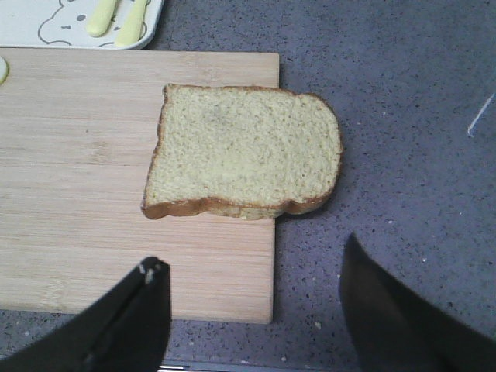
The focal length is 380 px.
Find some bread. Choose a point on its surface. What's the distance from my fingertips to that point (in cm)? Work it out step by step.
Where the fingertips would meet: at (255, 281), depth ≈ 11.7 cm
Bread: at (250, 153), depth ≈ 28.5 cm
Ahead = object depth - fingertip depth = 28.5 - 11.7 = 16.8 cm
Right of the fingertips ≈ 0.1 cm
Down from the fingertips ≈ -5.0 cm
Distance = sqrt(ahead^2 + right^2 + down^2) = sqrt(16.8^2 + 0.1^2 + (-5.0)^2) = 17.5 cm
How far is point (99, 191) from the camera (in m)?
0.292
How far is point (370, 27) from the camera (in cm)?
39.6
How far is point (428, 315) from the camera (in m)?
0.077
